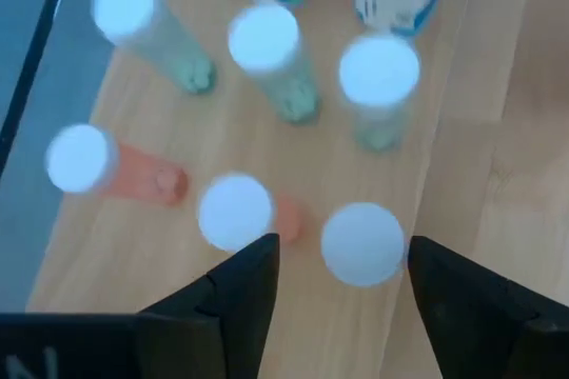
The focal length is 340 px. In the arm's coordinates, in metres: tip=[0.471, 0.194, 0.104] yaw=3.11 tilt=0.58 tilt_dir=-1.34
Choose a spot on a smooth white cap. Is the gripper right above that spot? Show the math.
Smooth white cap: pixel (81, 156)
Spot straight below the gripper: (346, 252)
Error right in the picture ≈ -0.098 m
Error up in the picture ≈ 0.036 m
Picture right, in the arm's axes = (cos(yaw), sin(yaw)) = (cos(3.11), sin(3.11)) = (-1.000, 0.032)
Picture up, in the arm's axes = (-sin(yaw), cos(yaw)) = (-0.032, -1.000)
Move = error right · picture right + error up · picture up = -0.098 · (-1.000, 0.032) + 0.036 · (-0.032, -1.000) = (0.097, -0.039) m
Goal = tip + move = (0.471, 0.194) + (0.097, -0.039) = (0.568, 0.155) m
Length of the move = √(0.097² + (-0.039)²) = 0.105 m
Lined up (within 0.02 m)? 0.105 ≥ 0.02, so no
